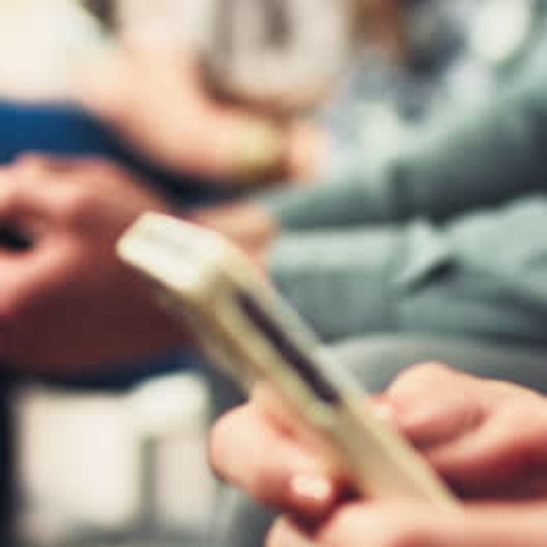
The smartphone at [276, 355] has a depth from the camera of 35.9 cm.
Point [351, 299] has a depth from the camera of 67.0 cm.
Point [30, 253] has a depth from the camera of 72.3 cm.
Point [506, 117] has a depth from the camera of 85.3 cm.
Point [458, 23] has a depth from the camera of 106.9 cm.
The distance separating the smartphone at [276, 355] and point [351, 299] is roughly 31.3 cm.
